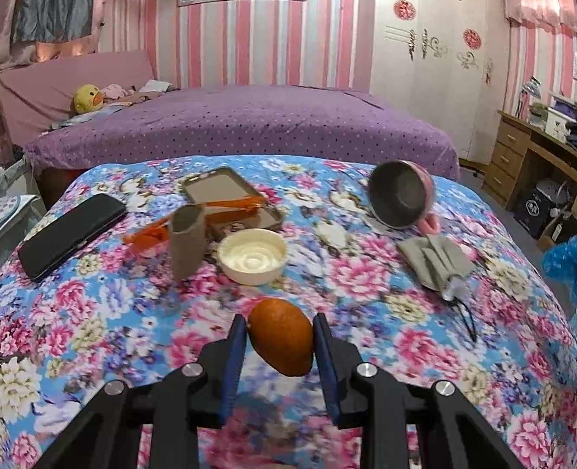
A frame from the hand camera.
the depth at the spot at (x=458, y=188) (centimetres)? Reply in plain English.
Its depth is about 38.7 cm.

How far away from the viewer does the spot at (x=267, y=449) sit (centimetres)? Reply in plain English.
Roughly 11.1 cm from the viewpoint.

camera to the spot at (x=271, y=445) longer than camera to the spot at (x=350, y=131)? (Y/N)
N

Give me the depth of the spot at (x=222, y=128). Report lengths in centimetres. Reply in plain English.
88.0 cm, roughly.

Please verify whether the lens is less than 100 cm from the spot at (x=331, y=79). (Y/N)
N

